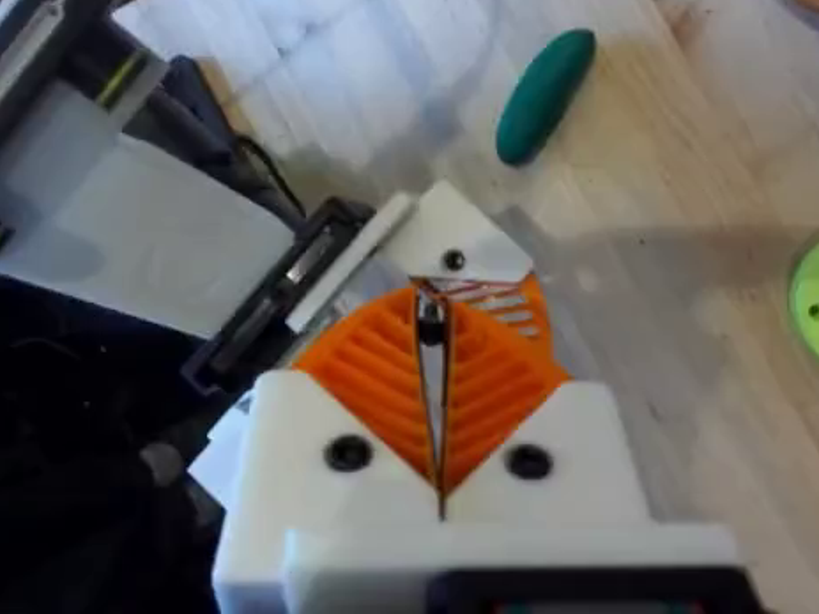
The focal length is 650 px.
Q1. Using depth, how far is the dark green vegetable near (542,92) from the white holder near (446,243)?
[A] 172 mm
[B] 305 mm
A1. [A] 172 mm

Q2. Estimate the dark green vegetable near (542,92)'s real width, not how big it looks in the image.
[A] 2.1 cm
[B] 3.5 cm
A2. [B] 3.5 cm

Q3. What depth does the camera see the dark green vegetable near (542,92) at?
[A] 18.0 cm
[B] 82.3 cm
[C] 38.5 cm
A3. [C] 38.5 cm

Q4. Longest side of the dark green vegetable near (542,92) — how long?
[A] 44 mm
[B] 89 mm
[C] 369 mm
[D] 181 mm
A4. [B] 89 mm

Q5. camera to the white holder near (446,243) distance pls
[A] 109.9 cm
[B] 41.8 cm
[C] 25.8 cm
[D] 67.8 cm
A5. [C] 25.8 cm

